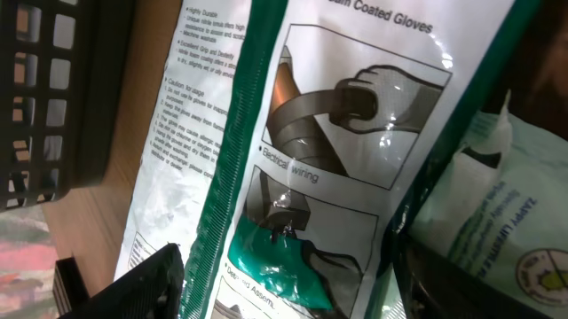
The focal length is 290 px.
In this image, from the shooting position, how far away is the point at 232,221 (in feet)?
0.35

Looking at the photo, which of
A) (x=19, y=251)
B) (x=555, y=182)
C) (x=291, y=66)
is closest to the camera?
(x=555, y=182)

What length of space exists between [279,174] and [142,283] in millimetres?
48

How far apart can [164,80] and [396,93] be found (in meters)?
0.11

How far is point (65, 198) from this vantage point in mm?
455

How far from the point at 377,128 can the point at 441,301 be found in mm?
44

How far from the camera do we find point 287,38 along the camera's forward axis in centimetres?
8.9

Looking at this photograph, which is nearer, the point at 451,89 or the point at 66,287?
the point at 451,89

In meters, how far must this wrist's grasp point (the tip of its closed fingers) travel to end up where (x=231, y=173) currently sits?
0.04

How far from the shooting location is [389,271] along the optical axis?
8.3 centimetres

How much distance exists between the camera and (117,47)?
0.881ft

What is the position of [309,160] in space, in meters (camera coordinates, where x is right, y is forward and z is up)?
(0.008, 0.086, -0.001)

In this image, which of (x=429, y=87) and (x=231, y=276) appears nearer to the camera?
(x=429, y=87)

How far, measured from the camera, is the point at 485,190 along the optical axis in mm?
69

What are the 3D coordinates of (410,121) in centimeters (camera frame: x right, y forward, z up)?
(3.3, 7.3, 0.9)

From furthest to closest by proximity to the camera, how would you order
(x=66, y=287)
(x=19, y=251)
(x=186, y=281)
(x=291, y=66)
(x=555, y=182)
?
1. (x=19, y=251)
2. (x=66, y=287)
3. (x=186, y=281)
4. (x=291, y=66)
5. (x=555, y=182)

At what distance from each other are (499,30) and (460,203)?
0.04 meters

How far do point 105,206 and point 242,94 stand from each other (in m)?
0.31

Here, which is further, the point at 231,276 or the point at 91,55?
the point at 91,55

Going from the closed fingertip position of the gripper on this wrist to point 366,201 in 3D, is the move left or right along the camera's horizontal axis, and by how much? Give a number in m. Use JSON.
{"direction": "right", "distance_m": 0.024}

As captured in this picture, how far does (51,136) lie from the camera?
26.4 centimetres

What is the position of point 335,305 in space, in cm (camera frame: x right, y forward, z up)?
(1.6, 8.6, -4.4)

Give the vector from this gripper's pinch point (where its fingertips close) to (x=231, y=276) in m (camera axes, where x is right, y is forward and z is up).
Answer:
(-0.018, 0.012, -0.009)

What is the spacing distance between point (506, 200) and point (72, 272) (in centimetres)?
52.1

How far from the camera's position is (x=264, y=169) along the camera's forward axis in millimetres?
96

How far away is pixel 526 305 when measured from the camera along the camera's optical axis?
0.06m

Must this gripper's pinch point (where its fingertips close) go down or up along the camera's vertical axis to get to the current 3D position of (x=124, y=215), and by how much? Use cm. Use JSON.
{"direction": "down", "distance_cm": 2.5}
